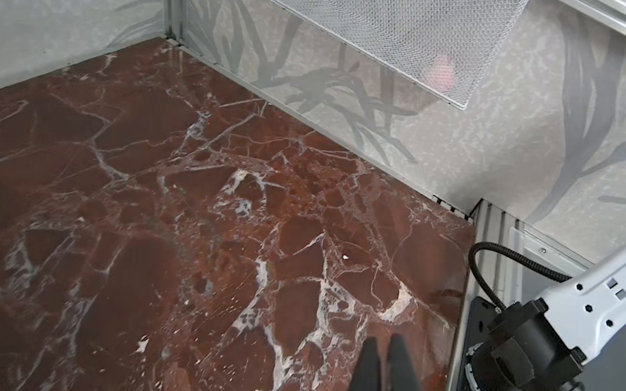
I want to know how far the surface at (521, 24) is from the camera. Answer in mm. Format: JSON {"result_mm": 449}
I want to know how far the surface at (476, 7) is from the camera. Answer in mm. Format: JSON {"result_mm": 418}
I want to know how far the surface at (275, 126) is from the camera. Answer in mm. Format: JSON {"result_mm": 643}
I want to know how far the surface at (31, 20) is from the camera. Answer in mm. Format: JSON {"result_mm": 583}
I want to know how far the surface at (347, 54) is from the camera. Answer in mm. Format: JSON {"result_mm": 627}
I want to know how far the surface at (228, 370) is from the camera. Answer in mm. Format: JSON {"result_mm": 394}
